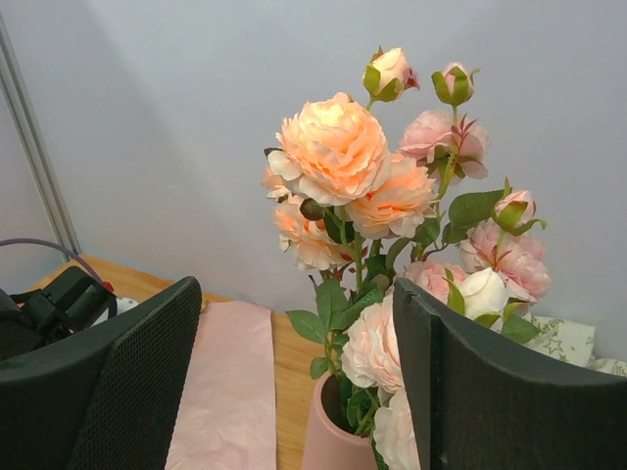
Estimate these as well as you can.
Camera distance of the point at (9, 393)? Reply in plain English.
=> In camera coordinates, the point at (9, 393) has a depth of 2.2 inches.
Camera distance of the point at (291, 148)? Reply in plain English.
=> In camera coordinates, the point at (291, 148) has a depth of 10.1 inches.
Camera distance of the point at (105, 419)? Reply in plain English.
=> In camera coordinates, the point at (105, 419) has a depth of 3.2 inches.
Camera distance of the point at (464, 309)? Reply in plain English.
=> In camera coordinates, the point at (464, 309) has a depth of 7.8 inches.
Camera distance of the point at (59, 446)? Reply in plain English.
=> In camera coordinates, the point at (59, 446) has a depth of 2.6 inches.
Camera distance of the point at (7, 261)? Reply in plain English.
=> In camera coordinates, the point at (7, 261) has a depth of 34.9 inches.
